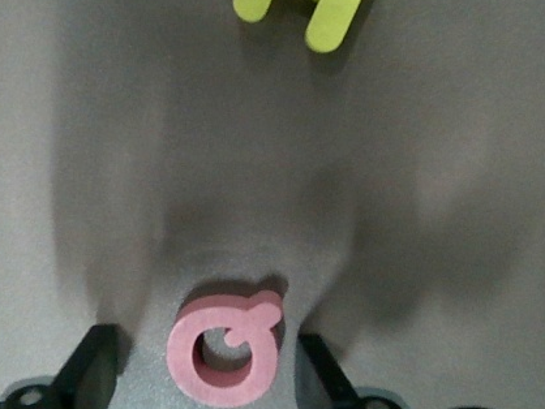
Operator: camera to the spot at pixel <351, 116> distance pls
[A] 13.6 centimetres
[B] 7.6 centimetres
[C] 4.3 centimetres
[D] 2.4 centimetres
Robot: A
Operator: Give me the depth of the spot at pixel <440, 173>.
[A] 24.8 centimetres
[B] 13.9 centimetres
[C] 7.8 centimetres
Robot: B
Operator: Give the depth of the spot at pixel <89, 103> relative to the camera.
[A] 20.3 centimetres
[B] 13.7 centimetres
Robot: B
Operator: Using depth, how far is the spot at pixel <157, 291> from the spot at pixel <223, 74>?
[A] 10.8 centimetres
[B] 17.7 centimetres
[C] 6.6 centimetres
Robot: C
Operator: Find out if the spot at pixel <223, 74> is farther than 6 centimetres from the camera
[A] No
[B] Yes
Robot: B
Operator: how far apart the spot at pixel <416, 297> and the spot at pixel <351, 116>
[A] 2.5 centimetres
[B] 1.2 centimetres
[C] 5.5 centimetres
Robot: C
Operator: Let me know the depth of the spot at pixel <416, 297>.
[A] 26.2 centimetres
[B] 14.7 centimetres
Robot: B
